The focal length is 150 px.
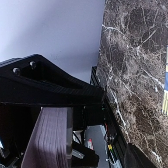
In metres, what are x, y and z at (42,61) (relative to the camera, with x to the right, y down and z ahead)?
(-0.036, -0.019, 0.125)

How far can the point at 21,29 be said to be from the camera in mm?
450

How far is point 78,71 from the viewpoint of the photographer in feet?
1.95

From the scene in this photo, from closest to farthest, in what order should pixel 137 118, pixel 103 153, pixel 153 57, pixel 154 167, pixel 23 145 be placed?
pixel 154 167
pixel 23 145
pixel 153 57
pixel 137 118
pixel 103 153

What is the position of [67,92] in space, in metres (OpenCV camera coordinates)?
(-0.010, 0.005, 0.093)

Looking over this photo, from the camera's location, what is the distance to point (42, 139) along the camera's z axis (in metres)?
0.06

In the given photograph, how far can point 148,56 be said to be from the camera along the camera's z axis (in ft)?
0.77

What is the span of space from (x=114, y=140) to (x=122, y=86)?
0.506 feet

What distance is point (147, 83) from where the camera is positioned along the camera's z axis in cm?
24.8

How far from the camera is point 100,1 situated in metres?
0.44

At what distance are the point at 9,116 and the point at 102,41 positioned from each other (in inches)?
15.83

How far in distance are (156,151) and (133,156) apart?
0.17 meters

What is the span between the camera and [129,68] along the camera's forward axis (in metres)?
0.31

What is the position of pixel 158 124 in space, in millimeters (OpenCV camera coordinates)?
(122, 67, 218)

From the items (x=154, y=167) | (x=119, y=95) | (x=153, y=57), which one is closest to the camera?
(x=154, y=167)

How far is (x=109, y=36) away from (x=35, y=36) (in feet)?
0.82

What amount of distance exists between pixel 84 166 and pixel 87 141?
0.69 metres

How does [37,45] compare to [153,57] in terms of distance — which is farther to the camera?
[37,45]

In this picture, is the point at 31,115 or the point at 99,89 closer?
the point at 99,89

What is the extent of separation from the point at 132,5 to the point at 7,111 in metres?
0.28

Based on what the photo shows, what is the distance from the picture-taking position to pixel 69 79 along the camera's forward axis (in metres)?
0.12

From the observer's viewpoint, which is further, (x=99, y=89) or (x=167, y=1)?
(x=167, y=1)

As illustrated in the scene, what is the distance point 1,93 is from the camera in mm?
89
